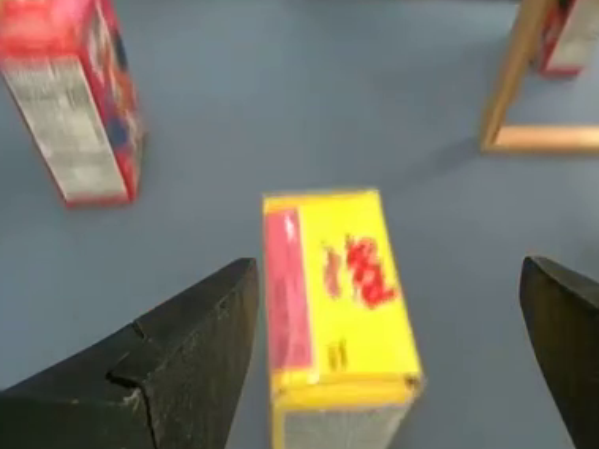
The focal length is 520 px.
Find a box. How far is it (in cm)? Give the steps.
Position in the image: (345, 364)
Edges: (269, 342), (411, 335)
Size in the image = √((411 - 269)² + (342 - 335)²) = 142 px
Real size ≈ 4.1 cm
Distance = focal length · real size / size in the image = 520 · 4.1 / 142 = 15.0 cm
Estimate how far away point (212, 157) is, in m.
0.364
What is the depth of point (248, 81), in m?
0.428
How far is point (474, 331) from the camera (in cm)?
29.6
